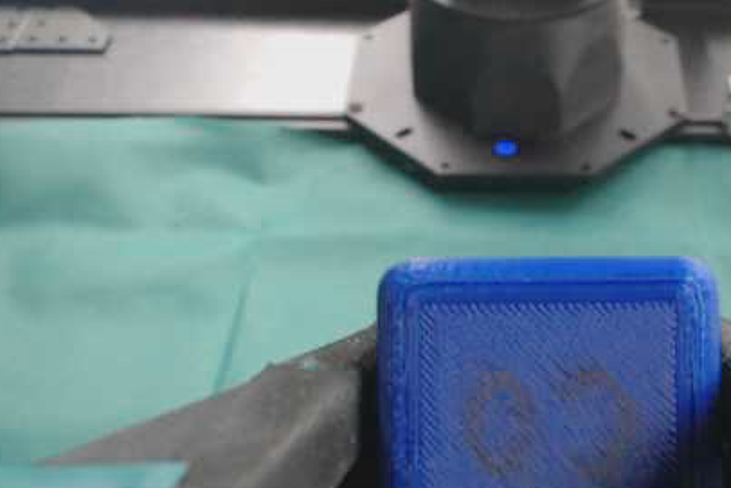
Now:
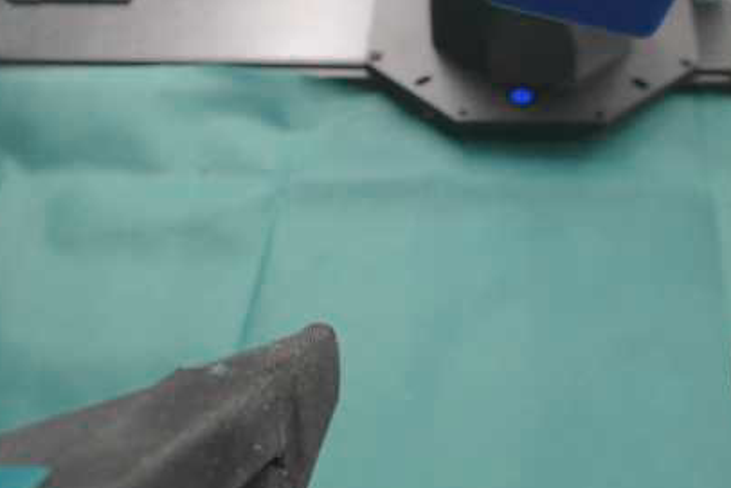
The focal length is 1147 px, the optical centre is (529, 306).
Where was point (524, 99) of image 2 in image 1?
[509, 152]
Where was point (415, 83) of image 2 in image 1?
[396, 135]
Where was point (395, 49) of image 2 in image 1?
[375, 100]
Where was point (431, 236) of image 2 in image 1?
hidden
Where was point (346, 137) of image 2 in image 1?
[324, 191]
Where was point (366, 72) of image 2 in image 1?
[346, 124]
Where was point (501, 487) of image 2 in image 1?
out of view
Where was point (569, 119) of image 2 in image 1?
[555, 172]
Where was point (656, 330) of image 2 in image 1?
hidden
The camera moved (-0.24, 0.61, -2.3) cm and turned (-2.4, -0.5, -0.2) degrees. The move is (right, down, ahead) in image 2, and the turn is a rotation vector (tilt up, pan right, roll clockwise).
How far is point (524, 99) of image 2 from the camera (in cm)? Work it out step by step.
Same point in image 1: (509, 152)
Lens distortion: small
With the camera's turn undone = (509, 152) rotated by (2.4, 0.5, 0.2) degrees = (520, 103)
Shift in x = 520 - 524 = -4 px, too small to triangulate
Estimated depth ≈ 65.0 cm
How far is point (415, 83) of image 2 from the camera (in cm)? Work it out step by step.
Same point in image 1: (396, 135)
Lens distortion: small
With the camera's turn undone = (396, 135) rotated by (2.4, 0.5, 0.2) degrees = (406, 85)
Shift in x = 406 - 415 = -9 px, too small to triangulate
Estimated depth ≈ 65.9 cm
